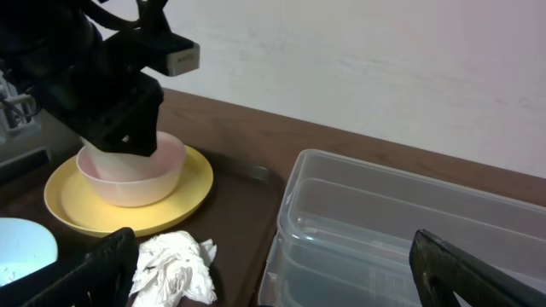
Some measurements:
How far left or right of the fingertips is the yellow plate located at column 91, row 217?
Left by 0.192 m
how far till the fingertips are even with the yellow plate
0.165 m
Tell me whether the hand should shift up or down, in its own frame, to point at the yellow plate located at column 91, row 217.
Down
